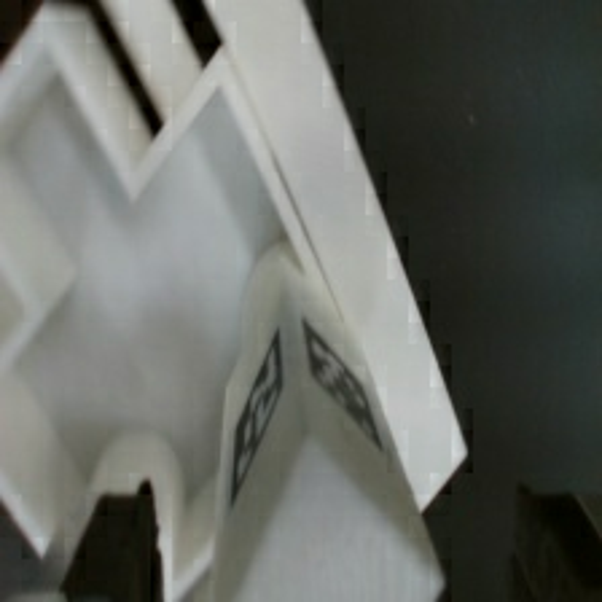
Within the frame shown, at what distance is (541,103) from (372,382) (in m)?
0.10

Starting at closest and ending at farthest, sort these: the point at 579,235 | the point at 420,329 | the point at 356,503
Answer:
the point at 356,503 → the point at 420,329 → the point at 579,235

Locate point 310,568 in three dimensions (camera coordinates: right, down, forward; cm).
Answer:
(0.1, 2.6, 7.1)

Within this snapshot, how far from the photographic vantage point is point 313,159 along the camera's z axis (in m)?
0.12

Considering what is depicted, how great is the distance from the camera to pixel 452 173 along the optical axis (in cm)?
15.9

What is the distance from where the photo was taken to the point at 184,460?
0.536 ft

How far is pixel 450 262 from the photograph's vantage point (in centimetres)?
16.6

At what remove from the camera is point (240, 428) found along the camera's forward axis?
0.348 feet

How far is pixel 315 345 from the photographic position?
0.10 meters

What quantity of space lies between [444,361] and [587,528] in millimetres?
100

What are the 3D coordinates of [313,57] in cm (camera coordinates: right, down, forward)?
(0.2, -3.7, 11.7)

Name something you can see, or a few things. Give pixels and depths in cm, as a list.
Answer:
- tagged block (302, 404): 7.5 cm
- white angled panel (122, 229): 14.5 cm

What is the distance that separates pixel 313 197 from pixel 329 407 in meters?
0.05

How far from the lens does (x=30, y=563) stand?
0.16 m

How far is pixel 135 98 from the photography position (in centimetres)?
14.0

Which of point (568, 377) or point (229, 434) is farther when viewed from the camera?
point (568, 377)

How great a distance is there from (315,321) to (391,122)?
2.45 inches

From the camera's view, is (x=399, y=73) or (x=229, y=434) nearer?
(x=229, y=434)
